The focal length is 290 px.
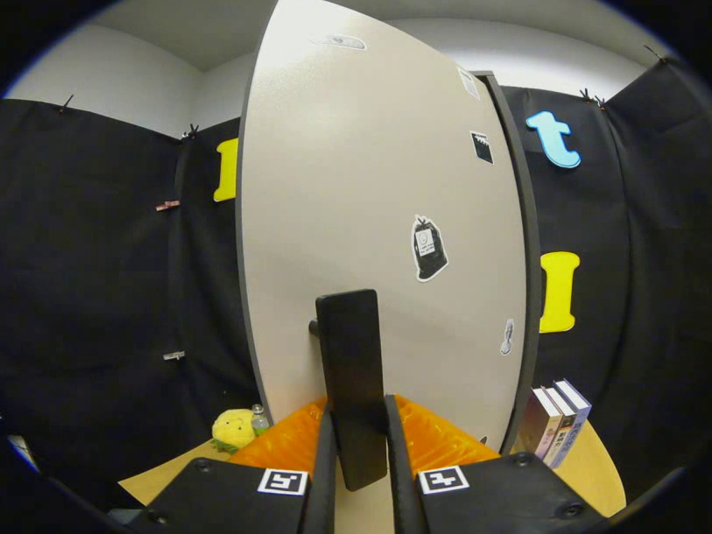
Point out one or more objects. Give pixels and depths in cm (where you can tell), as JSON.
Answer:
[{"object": "black bar handle", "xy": [350, 378], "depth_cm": 11.6}, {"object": "light wooden table", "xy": [598, 474]}, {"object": "yellow plush toy", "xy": [234, 429], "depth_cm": 56.3}]

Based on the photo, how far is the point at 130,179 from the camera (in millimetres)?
771

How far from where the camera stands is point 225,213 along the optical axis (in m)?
0.92

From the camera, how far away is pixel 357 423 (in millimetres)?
116

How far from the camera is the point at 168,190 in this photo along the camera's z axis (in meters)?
0.93

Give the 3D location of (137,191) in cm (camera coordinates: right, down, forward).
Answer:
(-81.4, -33.0, 80.1)

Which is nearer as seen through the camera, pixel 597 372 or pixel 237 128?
pixel 597 372

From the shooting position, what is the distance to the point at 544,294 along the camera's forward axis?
0.71m

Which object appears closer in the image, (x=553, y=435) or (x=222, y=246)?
(x=553, y=435)

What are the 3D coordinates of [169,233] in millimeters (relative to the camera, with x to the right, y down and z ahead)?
(-709, -152, 921)

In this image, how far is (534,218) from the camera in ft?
0.96

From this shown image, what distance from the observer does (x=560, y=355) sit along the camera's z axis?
68.8 centimetres

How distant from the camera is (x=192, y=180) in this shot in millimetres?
956

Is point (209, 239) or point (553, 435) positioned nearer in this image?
point (553, 435)

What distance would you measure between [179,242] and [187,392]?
2.124 ft

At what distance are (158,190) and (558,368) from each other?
1.59 metres

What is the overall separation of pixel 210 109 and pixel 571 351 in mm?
1873

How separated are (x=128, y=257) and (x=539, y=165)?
4.488ft
